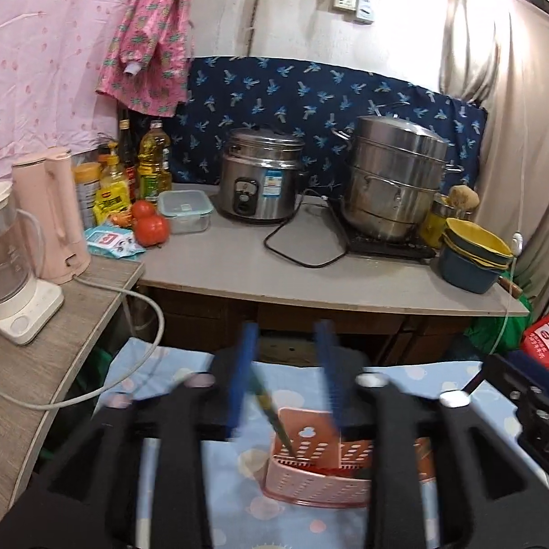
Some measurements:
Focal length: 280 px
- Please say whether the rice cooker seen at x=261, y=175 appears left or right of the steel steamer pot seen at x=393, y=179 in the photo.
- Left.
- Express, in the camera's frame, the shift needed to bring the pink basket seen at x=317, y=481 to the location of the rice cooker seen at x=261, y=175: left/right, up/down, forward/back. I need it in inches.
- Left: 3.5 inches, up: 15.7 inches, forward: 21.5 inches.
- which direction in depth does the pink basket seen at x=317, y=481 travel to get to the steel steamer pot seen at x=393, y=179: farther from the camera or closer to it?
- Farther.
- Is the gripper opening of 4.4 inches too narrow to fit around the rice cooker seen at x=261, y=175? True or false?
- True.
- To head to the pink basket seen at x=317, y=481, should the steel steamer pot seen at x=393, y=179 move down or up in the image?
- Down.
